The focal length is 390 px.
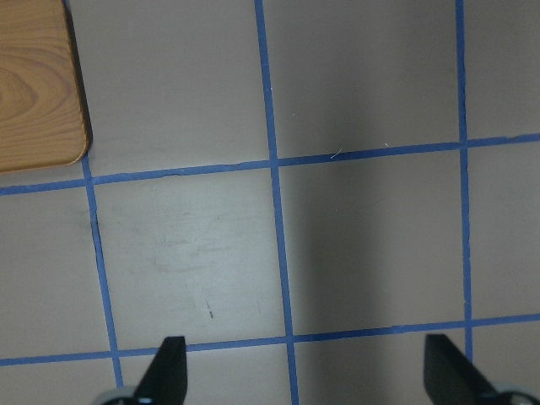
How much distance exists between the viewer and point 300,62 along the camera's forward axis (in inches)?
18.96

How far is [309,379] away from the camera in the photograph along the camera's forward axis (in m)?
0.535

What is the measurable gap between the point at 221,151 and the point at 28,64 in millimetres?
262

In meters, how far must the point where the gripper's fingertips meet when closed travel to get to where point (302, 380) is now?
0.420

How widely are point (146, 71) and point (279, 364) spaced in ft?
1.382

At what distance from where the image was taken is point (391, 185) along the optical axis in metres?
0.500

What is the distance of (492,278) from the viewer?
20.25 inches

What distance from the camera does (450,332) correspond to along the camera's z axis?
52.4 cm

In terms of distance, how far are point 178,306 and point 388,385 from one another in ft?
1.006

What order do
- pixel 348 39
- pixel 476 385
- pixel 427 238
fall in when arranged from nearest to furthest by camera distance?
pixel 476 385
pixel 348 39
pixel 427 238

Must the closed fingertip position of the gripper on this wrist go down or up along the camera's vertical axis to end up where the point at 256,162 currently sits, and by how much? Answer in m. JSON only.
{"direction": "up", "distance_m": 0.109}

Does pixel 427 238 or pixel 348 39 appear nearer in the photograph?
pixel 348 39

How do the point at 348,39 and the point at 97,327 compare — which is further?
the point at 97,327

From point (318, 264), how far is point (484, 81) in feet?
1.015

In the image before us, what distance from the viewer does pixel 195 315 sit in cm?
52.6

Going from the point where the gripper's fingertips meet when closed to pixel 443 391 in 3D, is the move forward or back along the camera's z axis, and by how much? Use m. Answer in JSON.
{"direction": "back", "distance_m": 0.031}

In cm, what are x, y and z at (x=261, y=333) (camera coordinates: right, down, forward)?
(-1.6, 17.9, 52.8)

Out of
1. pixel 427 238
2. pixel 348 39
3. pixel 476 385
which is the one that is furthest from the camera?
pixel 427 238

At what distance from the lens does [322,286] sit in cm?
51.8

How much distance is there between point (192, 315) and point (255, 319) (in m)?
0.084

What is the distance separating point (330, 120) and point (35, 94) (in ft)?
1.219

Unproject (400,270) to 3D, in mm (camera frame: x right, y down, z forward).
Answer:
(167, 91, 514)

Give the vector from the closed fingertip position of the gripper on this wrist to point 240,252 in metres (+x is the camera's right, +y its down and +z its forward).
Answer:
(-0.055, 0.009, 0.353)

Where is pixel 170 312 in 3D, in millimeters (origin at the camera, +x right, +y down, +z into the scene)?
(-140, 149, 525)

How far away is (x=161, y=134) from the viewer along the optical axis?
19.48 inches

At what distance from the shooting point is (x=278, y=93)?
487 millimetres

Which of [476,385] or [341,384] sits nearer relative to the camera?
[476,385]
